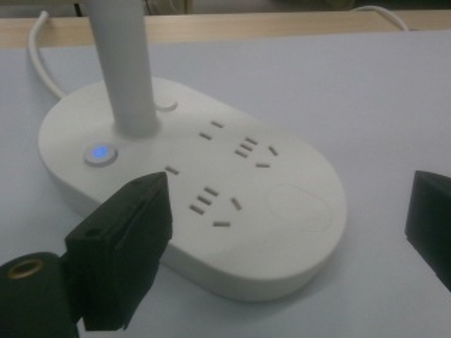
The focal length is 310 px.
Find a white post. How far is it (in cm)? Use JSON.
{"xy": [117, 23], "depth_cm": 12.3}
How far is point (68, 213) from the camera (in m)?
0.171
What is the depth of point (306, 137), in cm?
24.0
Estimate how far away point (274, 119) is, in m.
0.248
